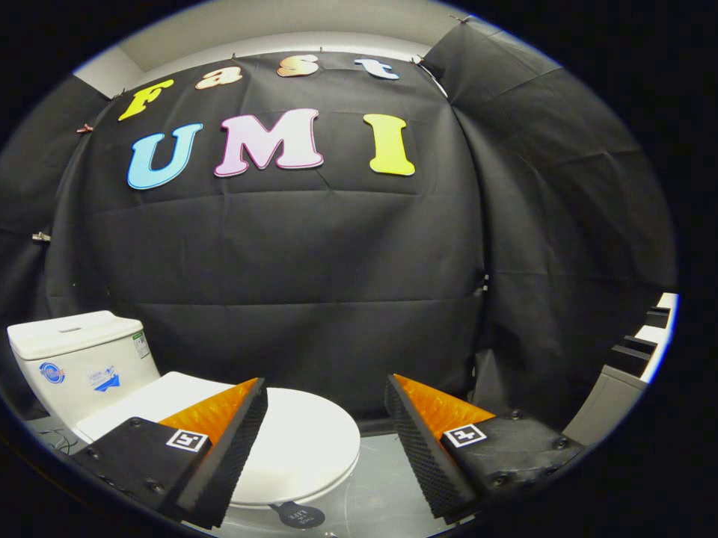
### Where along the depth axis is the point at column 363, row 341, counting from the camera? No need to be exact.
731 mm

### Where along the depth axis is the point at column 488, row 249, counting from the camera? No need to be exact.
828 mm

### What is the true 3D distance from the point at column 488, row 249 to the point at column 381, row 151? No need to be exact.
554 mm

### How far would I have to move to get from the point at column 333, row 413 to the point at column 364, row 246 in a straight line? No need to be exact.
534 mm

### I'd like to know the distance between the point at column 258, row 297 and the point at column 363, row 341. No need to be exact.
353 mm

